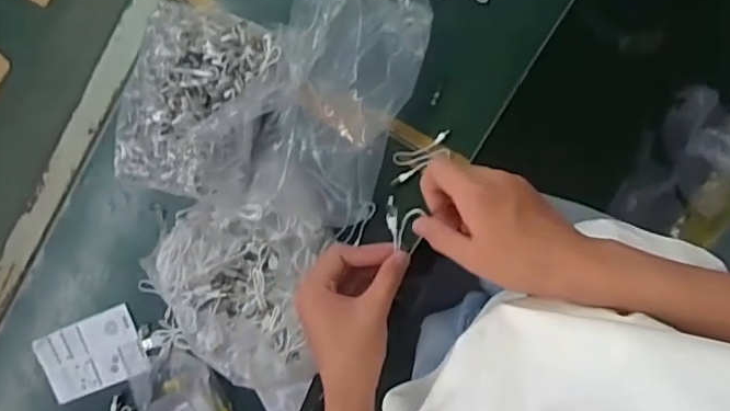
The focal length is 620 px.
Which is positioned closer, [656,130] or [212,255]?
[212,255]

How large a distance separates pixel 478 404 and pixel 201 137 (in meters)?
0.388

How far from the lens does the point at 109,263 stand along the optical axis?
766 millimetres

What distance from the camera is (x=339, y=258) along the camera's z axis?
1.592 ft

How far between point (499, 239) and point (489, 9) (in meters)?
0.357

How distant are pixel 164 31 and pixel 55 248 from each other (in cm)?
31.5

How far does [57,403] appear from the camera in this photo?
2.517 ft

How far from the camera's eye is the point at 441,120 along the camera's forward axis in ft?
2.337

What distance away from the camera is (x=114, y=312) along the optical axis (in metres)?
0.739

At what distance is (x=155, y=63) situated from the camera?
0.639 meters

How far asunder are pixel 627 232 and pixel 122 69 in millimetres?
579

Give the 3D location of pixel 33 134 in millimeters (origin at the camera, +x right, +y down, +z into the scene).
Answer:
(-420, -90, 775)

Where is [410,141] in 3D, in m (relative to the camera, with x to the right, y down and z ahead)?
(0.052, -0.073, 0.714)

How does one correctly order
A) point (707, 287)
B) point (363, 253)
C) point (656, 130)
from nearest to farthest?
1. point (707, 287)
2. point (363, 253)
3. point (656, 130)

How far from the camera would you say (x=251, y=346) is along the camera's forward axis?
0.662 metres

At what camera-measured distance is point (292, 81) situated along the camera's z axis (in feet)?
2.076

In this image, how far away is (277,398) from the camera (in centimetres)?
74.8

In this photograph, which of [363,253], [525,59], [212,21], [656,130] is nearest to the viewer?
[363,253]

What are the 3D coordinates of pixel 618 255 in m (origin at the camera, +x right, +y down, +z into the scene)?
(0.158, 0.032, 0.389)

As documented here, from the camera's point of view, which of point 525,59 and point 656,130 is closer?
point 525,59

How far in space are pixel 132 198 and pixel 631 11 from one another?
101.8 centimetres

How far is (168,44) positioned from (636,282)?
49.9cm

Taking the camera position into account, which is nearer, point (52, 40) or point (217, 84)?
point (217, 84)
